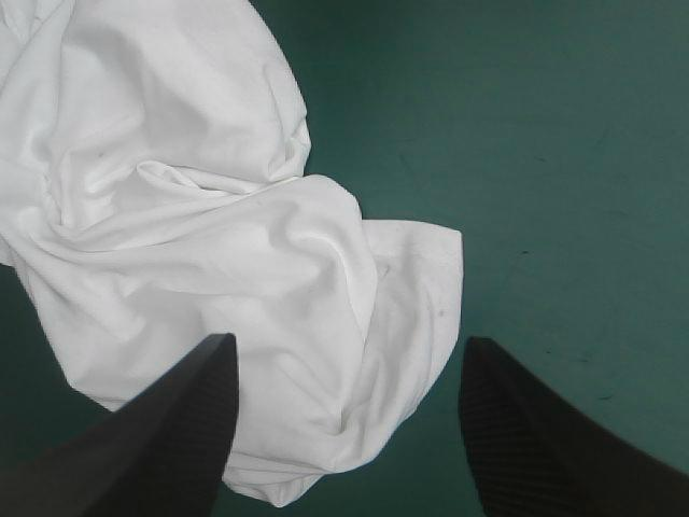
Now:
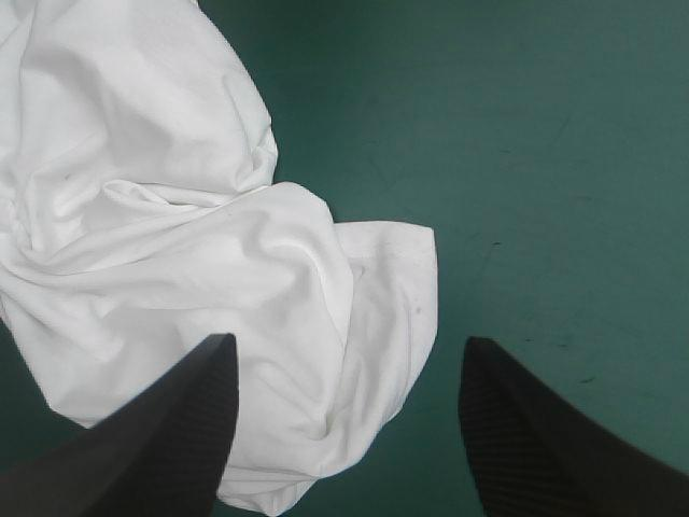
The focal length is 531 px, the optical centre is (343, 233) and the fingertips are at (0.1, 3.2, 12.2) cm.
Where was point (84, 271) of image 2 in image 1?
[111, 250]
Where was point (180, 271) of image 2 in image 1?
[206, 257]
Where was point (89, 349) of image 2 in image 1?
[111, 328]
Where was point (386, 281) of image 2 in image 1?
[410, 282]
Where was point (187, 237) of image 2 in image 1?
[215, 223]
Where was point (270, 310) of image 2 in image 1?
[294, 302]
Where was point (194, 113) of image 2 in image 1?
[232, 100]
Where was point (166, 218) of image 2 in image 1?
[196, 202]
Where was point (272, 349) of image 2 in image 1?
[294, 341]
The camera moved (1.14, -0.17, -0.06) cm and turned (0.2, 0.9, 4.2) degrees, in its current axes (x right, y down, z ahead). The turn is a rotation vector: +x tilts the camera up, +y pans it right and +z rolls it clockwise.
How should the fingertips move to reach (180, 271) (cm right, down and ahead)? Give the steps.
In image 1: (206, 257)
Lens distortion: small
With the camera's turn undone = (206, 257) rotated by (-0.2, -0.9, -4.2) degrees = (199, 269)
Shift in x = 199 − 180 = 19 px
Pixels from centre = 199 − 343 = -144 px
Depth = (focal length × move right − pixels from centre × move ahead) ÷ shift = (531 × 1.14 − (-144) × (-0.06)) ÷ 19 = (605.34 − 8.64) ÷ 19 = 596.7 ÷ 19 = 31.4 cm
Right of the camera = (x − centre x) × depth ÷ focal length = (180 − 343) × 31.4 ÷ 531 = -9.6 cm
Down from the camera = (y − centre y) × depth ÷ focal length = (271 − 233) × 31.4 ÷ 531 = 2.2 cm
Offset = (right, down, depth) − fingertips = (-9.6, 2.2, 31.4) − (0.1, 3.2, 12.2) = (-9.7, -1.0, 19.2) cm
Between the fingers? no
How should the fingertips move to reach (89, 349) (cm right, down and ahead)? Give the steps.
In image 1: (111, 328)
Lens distortion: small, but there's too little parallax to triangulate reliably
Estimated depth ≈ 32.8 cm
Right of the camera ≈ -15.5 cm
Down from the camera ≈ 7.1 cm
Offset = (right, down, depth) − fingertips = (-15.5, 7.1, 32.8) − (0.1, 3.2, 12.2) = (-15.6, 3.9, 20.6) cm
Between the fingers? no
